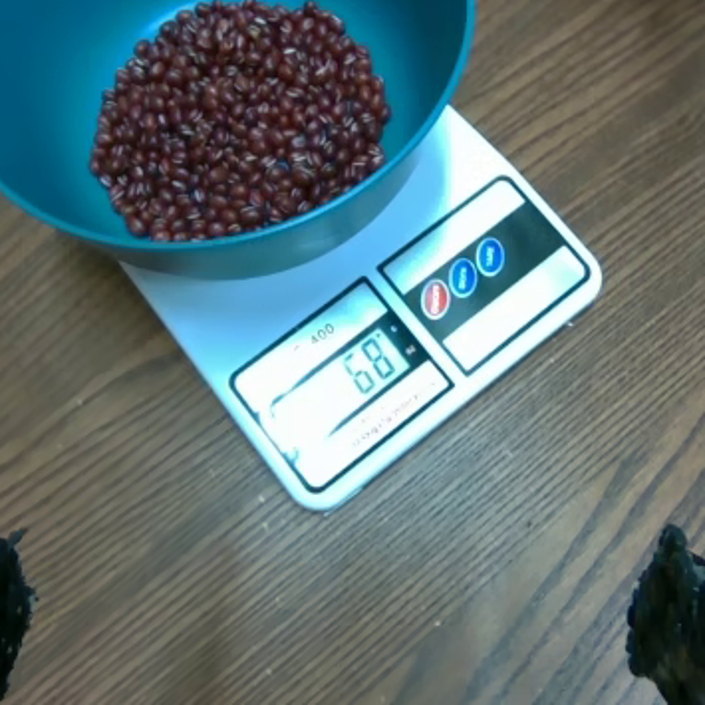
Estimate the sideways and vertical offset of the light blue bowl located at (36, 42) from the gripper's line of sight. Give it in m. Just the number. Count left and up as positive. -> [+0.112, +0.070]
Measure the gap from the fingertips to the white scale located at (346, 348). Give it in m. Just the number. -> 0.158
What is the projected distance from the fingertips to the light blue bowl located at (36, 42) along the approach direction? Give it in m. Just the number. -> 0.190
